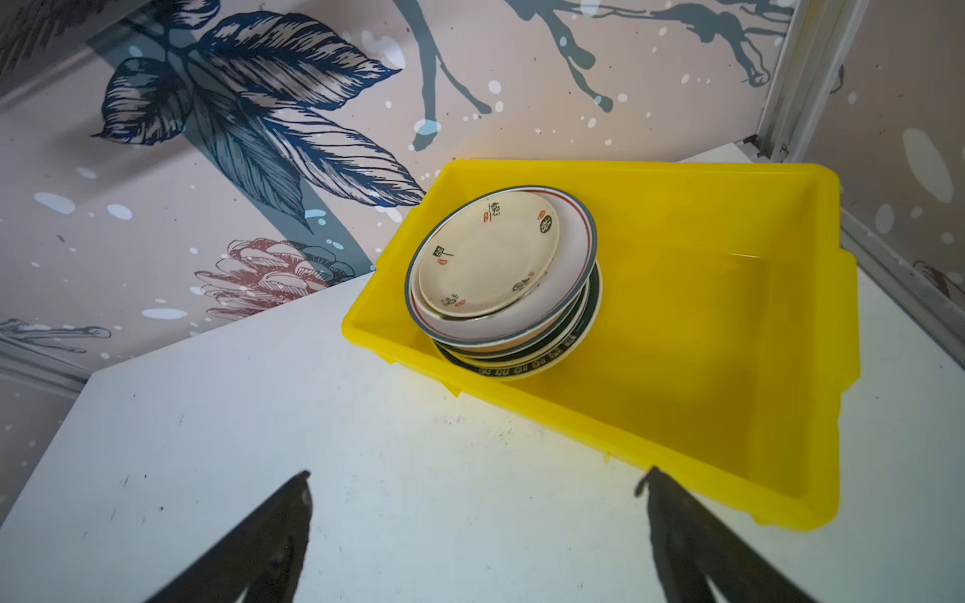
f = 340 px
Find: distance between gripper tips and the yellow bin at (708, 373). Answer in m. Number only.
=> 0.278
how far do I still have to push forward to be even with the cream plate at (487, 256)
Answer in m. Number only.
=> 0.274
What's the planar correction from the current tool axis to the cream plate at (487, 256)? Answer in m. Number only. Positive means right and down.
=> [0.006, 0.035]
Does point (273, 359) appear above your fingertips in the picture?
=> yes
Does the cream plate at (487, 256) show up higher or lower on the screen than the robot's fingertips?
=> higher
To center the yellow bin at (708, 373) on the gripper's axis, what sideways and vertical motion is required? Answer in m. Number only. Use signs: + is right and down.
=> [0.195, 0.097]
